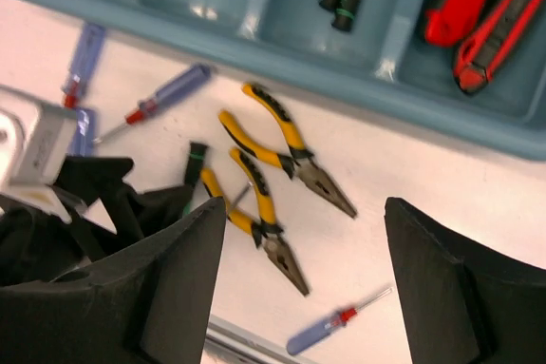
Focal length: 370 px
How far are the fingers' ends from the small screwdriver at (174, 92) (millimeters)? A rough figure will do. Leave out the unit. 274
